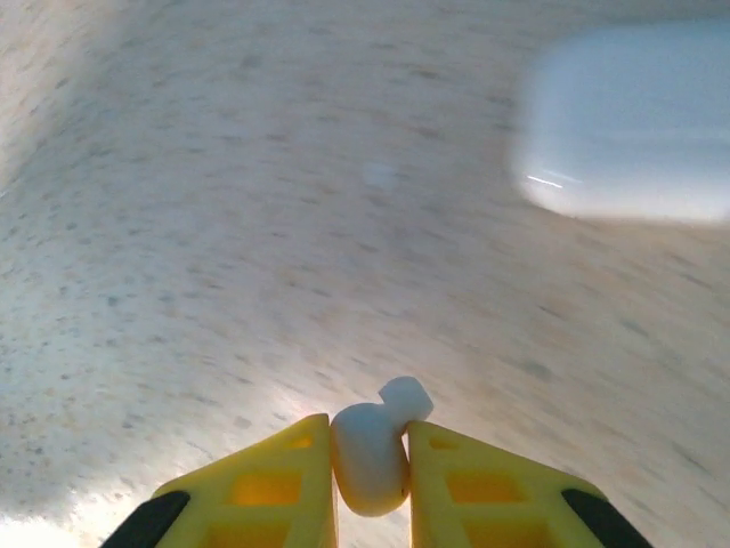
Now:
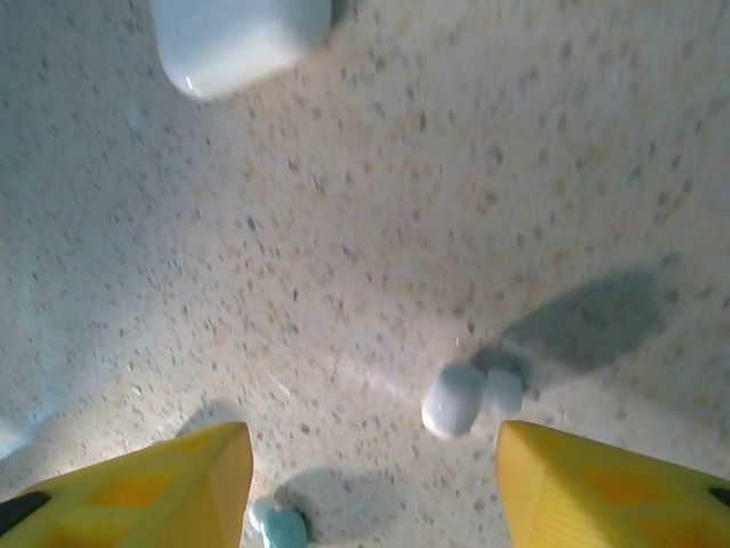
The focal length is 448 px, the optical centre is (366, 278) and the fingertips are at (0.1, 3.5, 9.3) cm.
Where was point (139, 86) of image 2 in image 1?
[404, 142]
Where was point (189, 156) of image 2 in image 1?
[459, 254]
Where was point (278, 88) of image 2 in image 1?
[644, 230]
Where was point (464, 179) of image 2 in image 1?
out of view
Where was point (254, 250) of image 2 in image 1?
[528, 403]
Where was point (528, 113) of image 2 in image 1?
out of view
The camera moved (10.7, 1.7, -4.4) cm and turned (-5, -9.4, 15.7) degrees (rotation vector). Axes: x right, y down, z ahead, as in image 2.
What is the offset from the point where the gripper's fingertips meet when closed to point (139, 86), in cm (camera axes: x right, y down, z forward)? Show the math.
In image 1: (404, 142)
Lens distortion: small
With the camera's turn undone = (404, 142) rotated by (5, 9.4, -15.7) degrees = (435, 79)
Shift in x = 435 - 139 = 296 px
Pixels from centre = 435 - 366 = 69 px
Depth = (focal length × move right - pixels from centre × move ahead) / shift = (448 × 10.7 - 69 × (-4.4)) / 296 = (4793.6 - (-303.6)) / 296 = 5097.2 / 296 = 17.2 cm
Right of the camera ≈ -8.8 cm
Down from the camera ≈ -7.5 cm
From the fingertips = (right, down, depth) - fingertips = (-8.8, -7.5, 17.2) - (0.1, 3.5, 9.3) = (-8.9, -11.0, 7.9) cm
If I closed now, would that point be between the fingertips? no
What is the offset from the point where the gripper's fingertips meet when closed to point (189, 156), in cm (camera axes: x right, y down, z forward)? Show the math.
In image 1: (459, 254)
Lens distortion: small
With the camera's turn undone = (459, 254) rotated by (5, 9.4, -15.7) degrees = (523, 177)
Shift in x = 523 - 189 = 334 px
Pixels from centre = 523 - 366 = 157 px
Depth = (focal length × move right - pixels from centre × move ahead) / shift = (448 × 10.7 - 157 × (-4.4)) / 334 = (4793.6 - (-690.8)) / 334 = 5484.4 / 334 = 16.4 cm
Right of the camera = (x - centre x) × depth / focal length = (189 - 366) × 16.4 / 448 = -6.5 cm
Down from the camera = (y - centre y) × depth / focal length = (156 - 278) × 16.4 / 448 = -4.5 cm
From the fingertips = (right, down, depth) - fingertips = (-6.5, -4.5, 16.4) - (0.1, 3.5, 9.3) = (-6.6, -8.0, 7.1) cm
If I closed now, would that point be between the fingertips? no
